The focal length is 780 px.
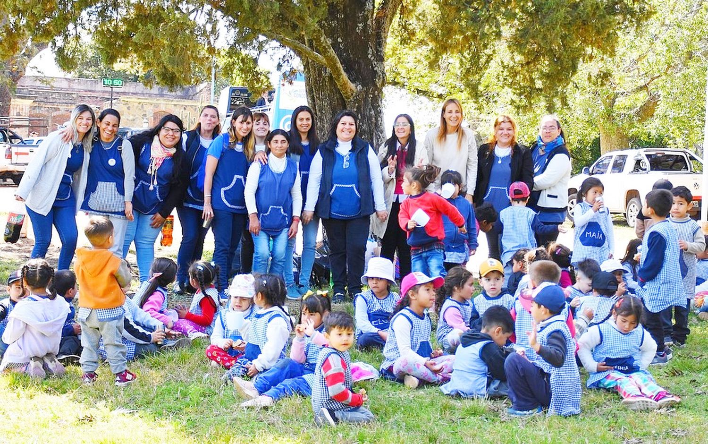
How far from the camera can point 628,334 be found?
478cm

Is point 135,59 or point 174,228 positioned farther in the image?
point 174,228

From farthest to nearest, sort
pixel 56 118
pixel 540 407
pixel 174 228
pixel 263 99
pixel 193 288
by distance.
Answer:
pixel 56 118
pixel 263 99
pixel 174 228
pixel 193 288
pixel 540 407

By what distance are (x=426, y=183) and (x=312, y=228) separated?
1390 mm

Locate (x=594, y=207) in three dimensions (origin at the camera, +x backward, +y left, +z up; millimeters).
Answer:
(-6613, -2037, 126)

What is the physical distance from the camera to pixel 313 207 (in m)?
7.36

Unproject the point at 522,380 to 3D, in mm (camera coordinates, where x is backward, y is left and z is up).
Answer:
(-4309, -929, -874)

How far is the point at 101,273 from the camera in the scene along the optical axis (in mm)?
4711

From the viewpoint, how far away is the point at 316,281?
833cm

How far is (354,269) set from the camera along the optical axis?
7.39 meters

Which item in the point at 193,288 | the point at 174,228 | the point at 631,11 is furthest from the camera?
the point at 174,228

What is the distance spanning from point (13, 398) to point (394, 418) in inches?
87.1

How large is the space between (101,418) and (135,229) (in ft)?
10.9

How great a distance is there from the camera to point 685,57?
17891 mm

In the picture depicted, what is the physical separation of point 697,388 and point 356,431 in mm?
2389

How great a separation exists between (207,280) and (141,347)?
76 centimetres

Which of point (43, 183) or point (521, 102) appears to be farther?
point (521, 102)

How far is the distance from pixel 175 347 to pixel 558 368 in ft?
9.27

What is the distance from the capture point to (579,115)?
20.7m

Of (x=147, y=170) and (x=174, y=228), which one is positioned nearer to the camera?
(x=147, y=170)

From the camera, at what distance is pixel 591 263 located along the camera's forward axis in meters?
5.75

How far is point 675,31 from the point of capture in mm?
17828

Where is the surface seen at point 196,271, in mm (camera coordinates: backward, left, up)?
(-6027, 1219, -384)
